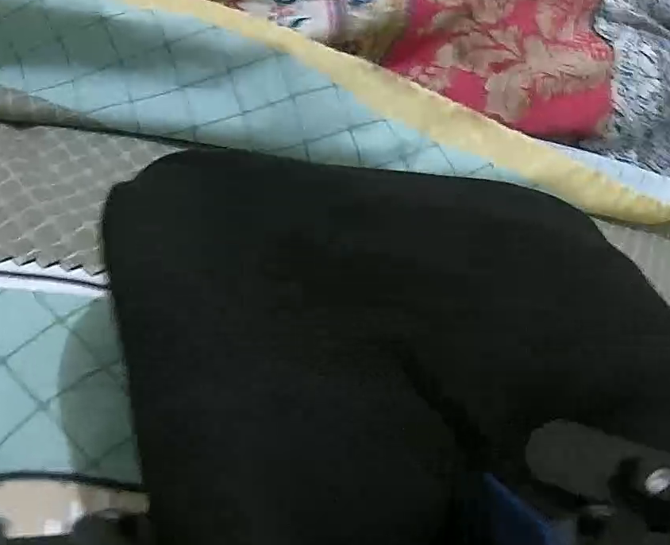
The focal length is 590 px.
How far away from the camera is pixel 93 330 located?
189mm

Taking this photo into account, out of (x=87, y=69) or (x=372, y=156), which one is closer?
(x=87, y=69)

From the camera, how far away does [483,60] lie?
0.390 m

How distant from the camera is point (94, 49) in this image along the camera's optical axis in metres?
0.266

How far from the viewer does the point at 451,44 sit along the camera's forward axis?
37.2cm

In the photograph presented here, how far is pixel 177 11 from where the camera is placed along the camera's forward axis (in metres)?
0.274

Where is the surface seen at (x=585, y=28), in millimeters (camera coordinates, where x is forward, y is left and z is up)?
(440, -207, 213)

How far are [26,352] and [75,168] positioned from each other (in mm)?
108

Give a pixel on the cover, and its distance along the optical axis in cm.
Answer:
(262, 38), 29.1 cm

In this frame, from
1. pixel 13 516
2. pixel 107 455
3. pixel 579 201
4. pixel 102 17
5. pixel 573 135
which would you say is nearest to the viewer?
pixel 13 516

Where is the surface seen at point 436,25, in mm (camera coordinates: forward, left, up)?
(357, -64, 161)

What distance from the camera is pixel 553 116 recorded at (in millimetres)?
425

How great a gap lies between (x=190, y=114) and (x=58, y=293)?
0.416 feet

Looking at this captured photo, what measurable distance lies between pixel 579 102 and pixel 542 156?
0.385ft

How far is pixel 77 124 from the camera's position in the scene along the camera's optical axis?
273 millimetres

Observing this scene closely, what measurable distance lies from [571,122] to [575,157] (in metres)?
0.041

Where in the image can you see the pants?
(341, 316)

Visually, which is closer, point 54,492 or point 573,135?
point 54,492

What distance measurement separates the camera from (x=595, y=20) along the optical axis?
0.449 m
